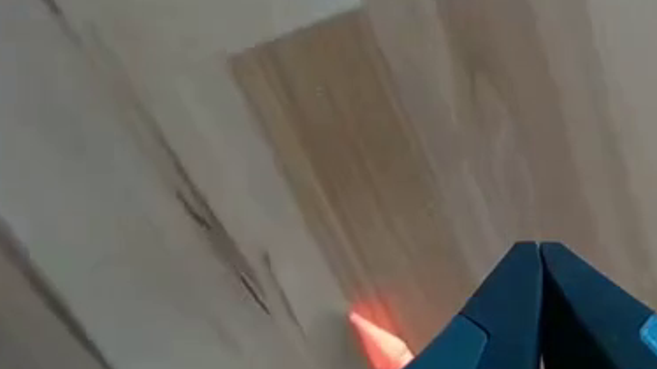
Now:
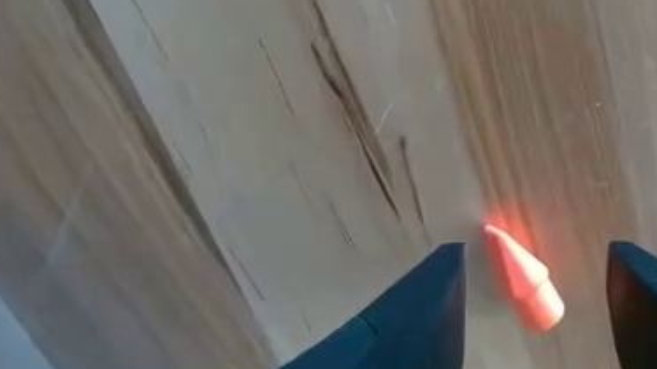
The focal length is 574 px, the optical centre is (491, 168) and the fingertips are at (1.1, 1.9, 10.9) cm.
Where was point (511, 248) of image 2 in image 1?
[369, 331]
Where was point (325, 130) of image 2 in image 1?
[197, 257]
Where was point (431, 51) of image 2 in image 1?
[278, 181]
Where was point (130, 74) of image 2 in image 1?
[12, 229]
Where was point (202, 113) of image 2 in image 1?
[84, 255]
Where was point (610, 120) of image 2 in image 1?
[443, 215]
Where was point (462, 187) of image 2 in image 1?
[326, 285]
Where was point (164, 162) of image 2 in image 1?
[47, 293]
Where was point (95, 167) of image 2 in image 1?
out of view
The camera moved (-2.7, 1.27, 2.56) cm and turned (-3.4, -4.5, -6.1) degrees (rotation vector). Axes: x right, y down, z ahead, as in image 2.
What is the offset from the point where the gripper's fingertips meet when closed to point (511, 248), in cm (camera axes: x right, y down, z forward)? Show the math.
In image 1: (369, 331)
Lens distortion: small
Without the rotation = (369, 331) rotated by (3.4, 4.5, 6.1) degrees = (402, 282)
Shift in x = 402 − 511 = -109 px
Pixels from centre = 402 − 491 = -89 px
Depth = (focal length × move right − pixels from centre × move ahead) ÷ shift = (574 × (-2.7) − (-89) × 2.56) ÷ (-109) = (-1549.8 − (-227.84)) ÷ (-109) = -1321.96 ÷ (-109) = 12.1 cm
Right of the camera = (x − centre x) × depth ÷ focal length = (511 − 491) × 12.1 ÷ 574 = 0.4 cm
Down from the camera = (y − centre y) × depth ÷ focal length = (248 − 168) × 12.1 ÷ 574 = 1.7 cm
Offset = (right, down, depth) − fingertips = (0.4, 1.7, 12.1) − (1.1, 1.9, 10.9) = (-0.7, -0.2, 1.2) cm
Between the fingers? maybe
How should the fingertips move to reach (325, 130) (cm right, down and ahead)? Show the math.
In image 1: (197, 257)
Lens distortion: small
Without the rotation = (197, 257) rotated by (3.4, 4.5, 6.1) degrees = (248, 192)
Shift in x = 248 − 325 = -77 px
Pixels from centre = 248 − 491 = -243 px
Depth = (focal length × move right − pixels from centre × move ahead) ÷ shift = (574 × (-2.7) − (-243) × 2.56) ÷ (-77) = (-1549.8 − (-622.08)) ÷ (-77) = -927.72 ÷ (-77) = 12.0 cm
Right of the camera = (x − centre x) × depth ÷ focal length = (325 − 491) × 12.0 ÷ 574 = -3.5 cm
Down from the camera = (y − centre y) × depth ÷ focal length = (130 − 168) × 12.0 ÷ 574 = -0.8 cm
Offset = (right, down, depth) − fingertips = (-3.5, -0.8, 12.0) − (1.1, 1.9, 10.9) = (-4.6, -2.7, 1.1) cm
Between the fingers? no
